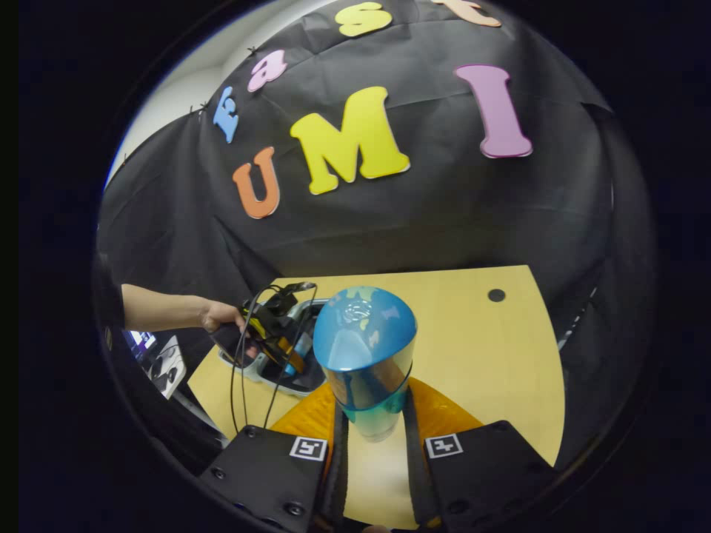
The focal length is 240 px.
Estimate the distance between the camera and the yellow wooden table @ (x=485, y=355).
approx. 44.0 cm

Estimate the distance between the camera and the surface at (x=257, y=120).
approx. 70.2 cm

Estimate the distance between the camera and the surface at (x=259, y=266).
approx. 116.3 cm

Estimate the distance between the camera and the surface at (x=266, y=204).
approx. 92.4 cm

